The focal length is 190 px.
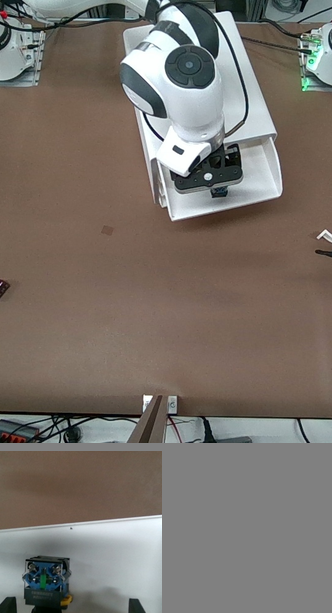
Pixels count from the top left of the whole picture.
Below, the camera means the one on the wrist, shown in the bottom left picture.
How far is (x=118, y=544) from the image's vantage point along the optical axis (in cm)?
28.0

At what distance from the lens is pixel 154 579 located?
0.28 m

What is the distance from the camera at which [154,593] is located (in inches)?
11.03

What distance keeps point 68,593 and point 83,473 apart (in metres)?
0.23

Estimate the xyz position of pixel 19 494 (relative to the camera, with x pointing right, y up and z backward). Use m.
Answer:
(-0.129, 0.078, -0.410)

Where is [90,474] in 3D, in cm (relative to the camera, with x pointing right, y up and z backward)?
(1.9, 11.4, -38.6)

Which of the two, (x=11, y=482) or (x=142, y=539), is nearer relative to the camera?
(x=142, y=539)

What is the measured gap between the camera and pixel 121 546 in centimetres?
28.0

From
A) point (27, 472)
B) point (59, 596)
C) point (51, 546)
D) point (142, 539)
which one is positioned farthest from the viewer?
point (27, 472)

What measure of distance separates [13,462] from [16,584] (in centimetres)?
25.1

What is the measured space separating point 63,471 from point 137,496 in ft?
0.51

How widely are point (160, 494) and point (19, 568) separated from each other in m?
0.29

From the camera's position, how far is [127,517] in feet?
1.25

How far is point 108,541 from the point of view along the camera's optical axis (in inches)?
11.09

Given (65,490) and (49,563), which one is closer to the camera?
(49,563)

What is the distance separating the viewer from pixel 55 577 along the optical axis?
25.0 centimetres

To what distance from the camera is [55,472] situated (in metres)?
0.40
